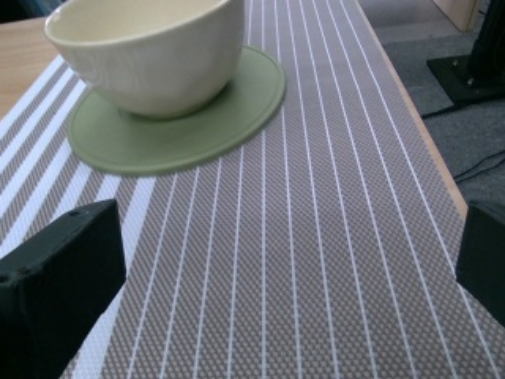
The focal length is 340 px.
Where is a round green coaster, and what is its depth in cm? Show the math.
Location: (166, 133)
Edge pixels: (72, 146), (285, 88)
Span in the image = √((285 - 72)² + (146 - 88)²) = 221 px
Physical span ≈ 14.8 cm
Distance = focal length × physical span / span in the image = 340 × 14.8 / 221 = 22.8 cm
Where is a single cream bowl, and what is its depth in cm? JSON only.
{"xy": [152, 52], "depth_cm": 17.2}
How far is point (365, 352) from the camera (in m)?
0.12
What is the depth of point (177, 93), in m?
0.20
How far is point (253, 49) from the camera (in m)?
0.28
